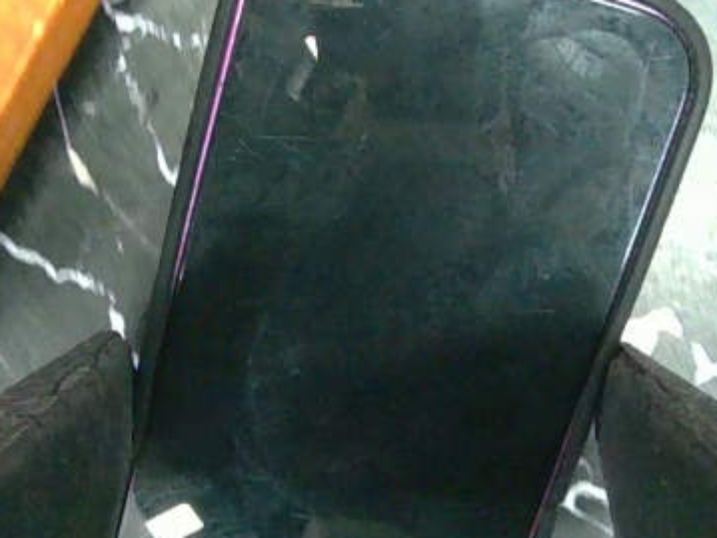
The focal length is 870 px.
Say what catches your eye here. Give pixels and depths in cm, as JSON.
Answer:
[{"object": "phone", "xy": [408, 249], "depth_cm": 13.7}]

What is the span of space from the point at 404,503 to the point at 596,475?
0.039 m

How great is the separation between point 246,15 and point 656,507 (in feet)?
0.300

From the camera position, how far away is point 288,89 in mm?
132

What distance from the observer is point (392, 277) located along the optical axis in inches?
5.44

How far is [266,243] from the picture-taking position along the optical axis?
0.452 ft

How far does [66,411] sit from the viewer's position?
0.375ft

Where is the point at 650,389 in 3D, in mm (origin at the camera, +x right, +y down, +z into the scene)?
(41, 17, 120)

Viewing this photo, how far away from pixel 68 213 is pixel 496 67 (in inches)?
3.01

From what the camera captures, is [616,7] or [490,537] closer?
[616,7]

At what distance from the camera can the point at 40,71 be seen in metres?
0.121

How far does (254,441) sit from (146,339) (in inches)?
0.98

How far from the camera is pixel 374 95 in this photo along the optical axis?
0.132m

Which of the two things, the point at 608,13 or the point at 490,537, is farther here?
the point at 490,537

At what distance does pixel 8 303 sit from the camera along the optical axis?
15.4 cm

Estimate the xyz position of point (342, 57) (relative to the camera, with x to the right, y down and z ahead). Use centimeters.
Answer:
(-0.2, -3.2, 13.0)

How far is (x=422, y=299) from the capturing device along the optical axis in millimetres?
139

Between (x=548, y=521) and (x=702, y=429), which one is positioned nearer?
(x=702, y=429)
